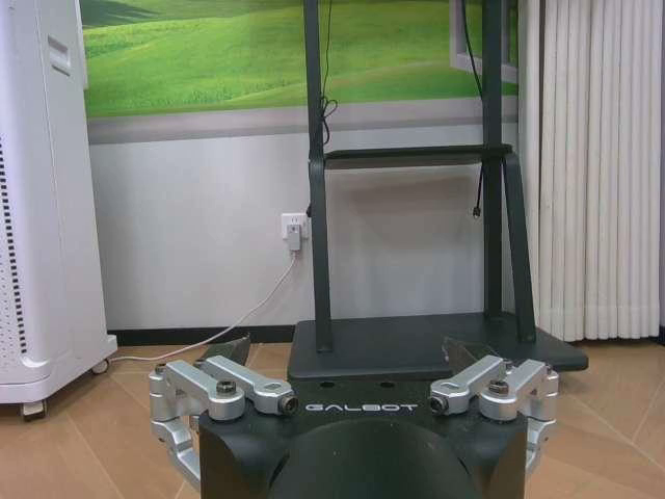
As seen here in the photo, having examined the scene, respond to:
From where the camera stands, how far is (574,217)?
3.837 ft

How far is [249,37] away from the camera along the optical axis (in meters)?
1.286

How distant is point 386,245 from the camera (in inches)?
53.07

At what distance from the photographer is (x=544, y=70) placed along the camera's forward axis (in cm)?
113.2

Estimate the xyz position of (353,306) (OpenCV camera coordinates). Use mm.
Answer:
(89, 181, 1370)

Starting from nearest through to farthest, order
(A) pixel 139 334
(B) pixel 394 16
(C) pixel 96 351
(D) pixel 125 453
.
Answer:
(D) pixel 125 453
(C) pixel 96 351
(B) pixel 394 16
(A) pixel 139 334

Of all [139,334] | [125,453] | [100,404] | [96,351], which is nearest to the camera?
[125,453]

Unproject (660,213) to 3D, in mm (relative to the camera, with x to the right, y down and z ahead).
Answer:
(967, -113, 1169)

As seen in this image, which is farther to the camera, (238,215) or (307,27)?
(238,215)

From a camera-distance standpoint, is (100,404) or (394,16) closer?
(100,404)

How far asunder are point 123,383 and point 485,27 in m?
1.425

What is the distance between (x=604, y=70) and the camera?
3.686 ft

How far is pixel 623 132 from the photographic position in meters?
1.136

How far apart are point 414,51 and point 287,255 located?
76.8cm

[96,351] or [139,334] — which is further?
[139,334]

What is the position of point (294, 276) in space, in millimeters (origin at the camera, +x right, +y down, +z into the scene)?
(-110, 79, 1369)

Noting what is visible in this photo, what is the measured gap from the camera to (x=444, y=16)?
1261 mm

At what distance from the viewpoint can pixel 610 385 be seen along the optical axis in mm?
971

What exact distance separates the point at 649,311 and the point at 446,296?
0.578 meters

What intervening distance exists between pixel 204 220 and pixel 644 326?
1395mm

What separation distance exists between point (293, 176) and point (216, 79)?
395mm

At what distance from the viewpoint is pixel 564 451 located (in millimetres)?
726

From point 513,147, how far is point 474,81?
0.797 ft
